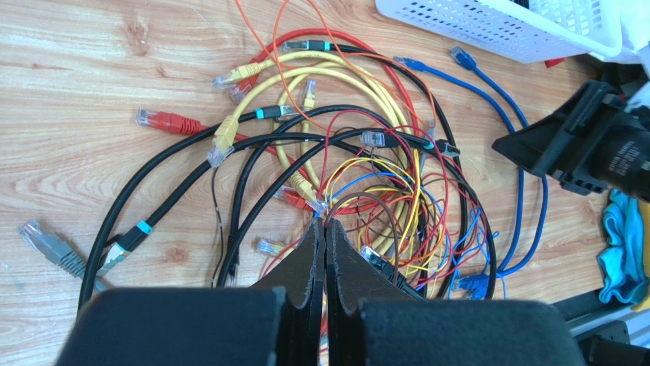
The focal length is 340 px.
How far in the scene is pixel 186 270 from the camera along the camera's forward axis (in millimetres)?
247

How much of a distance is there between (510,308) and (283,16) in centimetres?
33.9

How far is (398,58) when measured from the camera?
367 millimetres

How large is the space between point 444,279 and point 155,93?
1.055ft

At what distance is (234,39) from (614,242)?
2.002 feet

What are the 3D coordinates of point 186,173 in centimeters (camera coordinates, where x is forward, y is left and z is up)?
(25.8, 10.7, 0.8)

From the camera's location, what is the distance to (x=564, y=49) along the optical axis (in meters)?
0.401

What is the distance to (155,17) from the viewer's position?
0.266 metres

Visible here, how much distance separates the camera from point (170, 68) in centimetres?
26.5

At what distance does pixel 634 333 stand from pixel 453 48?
52.2 centimetres

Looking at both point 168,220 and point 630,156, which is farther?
point 630,156

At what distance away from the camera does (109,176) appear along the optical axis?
234 mm

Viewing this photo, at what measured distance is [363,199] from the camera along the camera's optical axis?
1.026 feet

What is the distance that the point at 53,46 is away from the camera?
232mm

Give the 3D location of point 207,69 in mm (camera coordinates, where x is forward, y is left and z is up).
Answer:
(278, 98, 94)

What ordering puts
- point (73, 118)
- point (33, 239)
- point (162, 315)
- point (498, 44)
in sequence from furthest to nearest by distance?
point (498, 44) > point (73, 118) > point (33, 239) > point (162, 315)

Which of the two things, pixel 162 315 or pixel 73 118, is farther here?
pixel 73 118

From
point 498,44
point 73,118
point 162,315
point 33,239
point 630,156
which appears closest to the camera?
point 162,315

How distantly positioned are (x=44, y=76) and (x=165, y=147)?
87mm

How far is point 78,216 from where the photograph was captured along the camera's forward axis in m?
0.222

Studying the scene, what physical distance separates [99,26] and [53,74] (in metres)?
0.049

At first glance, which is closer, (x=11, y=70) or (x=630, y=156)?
(x=11, y=70)

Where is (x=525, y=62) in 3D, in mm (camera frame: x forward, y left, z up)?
(476, -288, 173)
